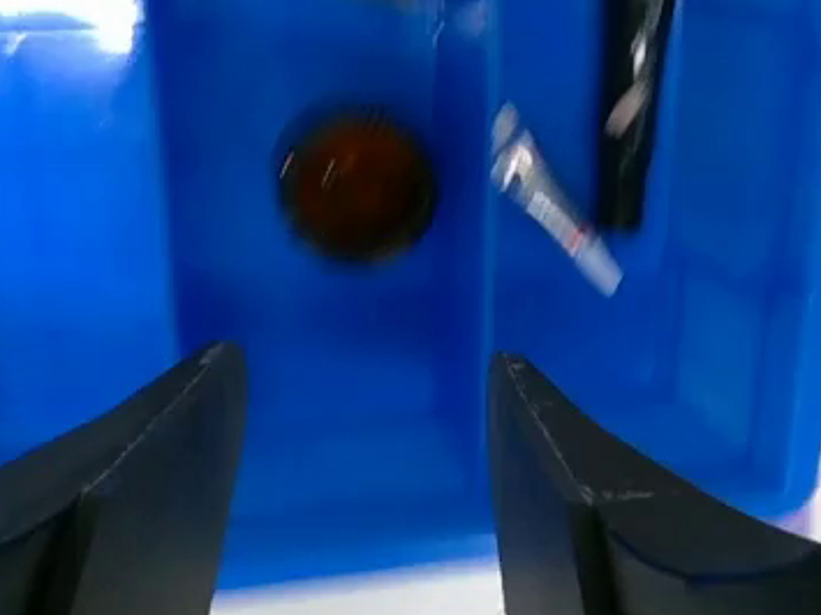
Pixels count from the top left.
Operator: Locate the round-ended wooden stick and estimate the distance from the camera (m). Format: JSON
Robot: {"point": null, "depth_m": null}
